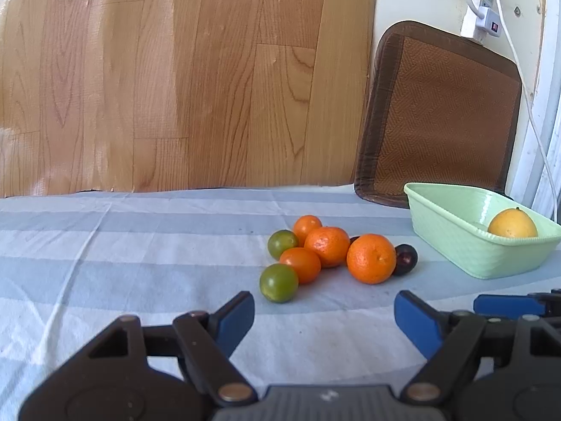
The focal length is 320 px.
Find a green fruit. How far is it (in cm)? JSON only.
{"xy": [279, 283], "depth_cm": 21.4}
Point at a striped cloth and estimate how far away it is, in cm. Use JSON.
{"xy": [68, 263], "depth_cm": 20.7}
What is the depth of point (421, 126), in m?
0.522
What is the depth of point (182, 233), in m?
0.298
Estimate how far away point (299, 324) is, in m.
0.206
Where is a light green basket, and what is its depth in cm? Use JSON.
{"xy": [452, 217], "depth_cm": 28.9}
